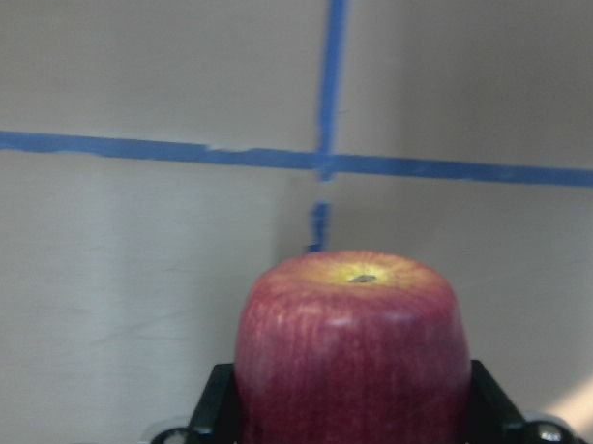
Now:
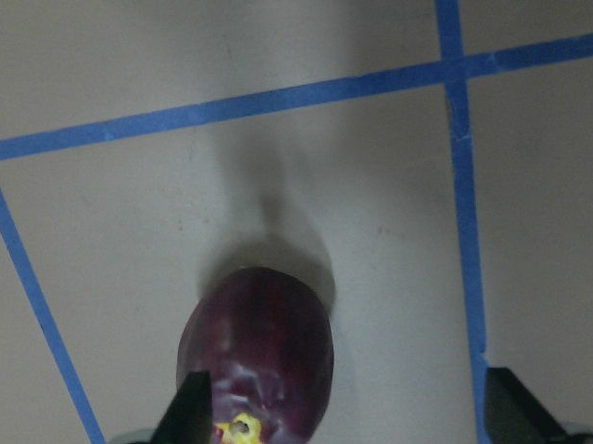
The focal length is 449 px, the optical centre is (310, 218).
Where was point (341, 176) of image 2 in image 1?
out of view
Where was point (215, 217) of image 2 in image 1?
out of view
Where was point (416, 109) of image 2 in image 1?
out of view
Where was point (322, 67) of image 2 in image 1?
out of view
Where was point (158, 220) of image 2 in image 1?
out of view
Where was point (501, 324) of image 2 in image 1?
out of view
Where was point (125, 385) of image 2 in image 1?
out of view
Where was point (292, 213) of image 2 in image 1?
out of view
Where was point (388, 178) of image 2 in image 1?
out of view
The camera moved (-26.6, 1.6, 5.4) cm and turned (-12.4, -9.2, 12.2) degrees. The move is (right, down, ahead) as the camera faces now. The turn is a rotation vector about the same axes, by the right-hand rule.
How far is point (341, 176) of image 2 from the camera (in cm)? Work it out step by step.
Same point in image 1: out of view, so can't triangulate
Estimated depth ≈ 22.1 cm
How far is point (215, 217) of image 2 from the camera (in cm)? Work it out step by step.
Same point in image 1: out of view, so can't triangulate
Estimated depth ≈ 23.1 cm
